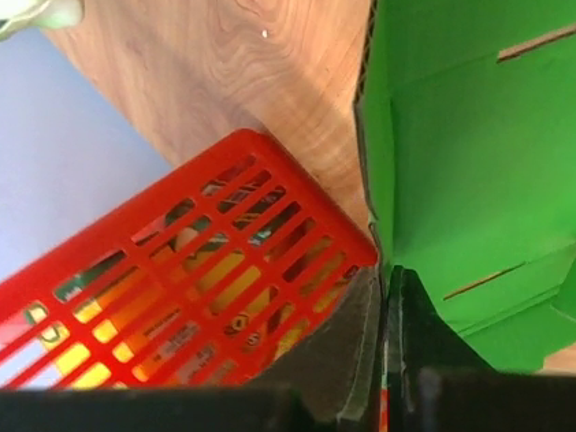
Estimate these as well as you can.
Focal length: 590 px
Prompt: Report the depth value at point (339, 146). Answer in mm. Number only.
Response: 327

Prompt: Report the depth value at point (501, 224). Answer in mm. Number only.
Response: 159

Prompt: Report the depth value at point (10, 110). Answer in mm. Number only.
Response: 823

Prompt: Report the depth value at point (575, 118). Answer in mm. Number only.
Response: 127

